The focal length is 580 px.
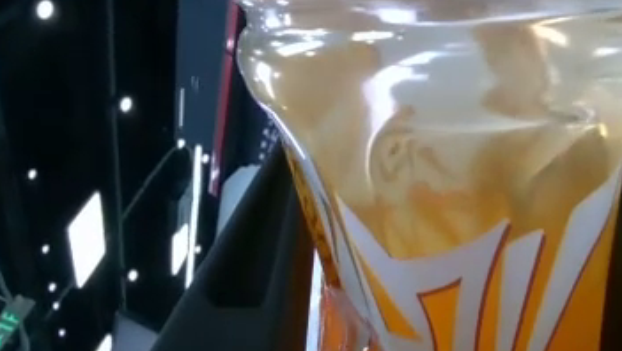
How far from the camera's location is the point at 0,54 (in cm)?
287.2

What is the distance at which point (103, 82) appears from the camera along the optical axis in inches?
137.93

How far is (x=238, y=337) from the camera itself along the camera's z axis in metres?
0.08

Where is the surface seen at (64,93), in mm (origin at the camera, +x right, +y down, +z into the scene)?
(-1293, -442, 3271)

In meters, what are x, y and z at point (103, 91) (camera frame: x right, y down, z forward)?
(-1.182, -0.490, 3.526)

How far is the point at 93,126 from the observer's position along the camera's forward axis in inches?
139.30

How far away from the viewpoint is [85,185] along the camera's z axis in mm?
3657

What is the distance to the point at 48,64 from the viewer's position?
10.226ft

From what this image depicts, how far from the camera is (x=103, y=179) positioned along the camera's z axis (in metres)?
3.78

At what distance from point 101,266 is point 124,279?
0.956 feet

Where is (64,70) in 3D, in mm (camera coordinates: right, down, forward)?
(-1275, -556, 3219)

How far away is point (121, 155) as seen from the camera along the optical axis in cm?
383.5

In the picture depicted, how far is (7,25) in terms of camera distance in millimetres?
2846
